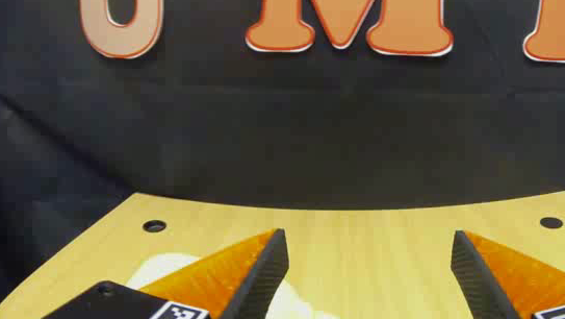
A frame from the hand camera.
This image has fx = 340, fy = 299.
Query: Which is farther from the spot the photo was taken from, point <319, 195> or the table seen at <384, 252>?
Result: Point <319, 195>.
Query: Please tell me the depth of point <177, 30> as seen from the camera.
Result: 56.3 centimeters.
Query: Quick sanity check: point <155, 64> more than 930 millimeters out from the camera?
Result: Nope.
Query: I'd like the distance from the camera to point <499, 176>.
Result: 61.8 centimeters.
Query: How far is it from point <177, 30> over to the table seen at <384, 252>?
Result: 60.3 centimeters.
